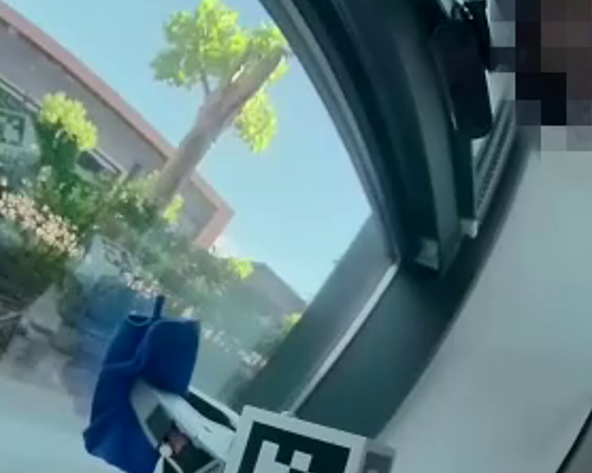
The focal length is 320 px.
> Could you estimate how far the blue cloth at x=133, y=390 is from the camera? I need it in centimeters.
Estimated at 20.4 centimeters.
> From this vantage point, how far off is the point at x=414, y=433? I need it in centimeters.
Around 47.0 centimeters.
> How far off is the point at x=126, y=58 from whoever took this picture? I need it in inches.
Estimated at 9.4 inches.
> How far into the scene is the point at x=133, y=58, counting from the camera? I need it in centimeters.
The camera is 24.3 centimeters from the point at x=133, y=58.
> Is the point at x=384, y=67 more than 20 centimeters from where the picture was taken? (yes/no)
Yes
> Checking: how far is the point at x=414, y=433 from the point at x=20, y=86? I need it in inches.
About 25.1 inches apart.
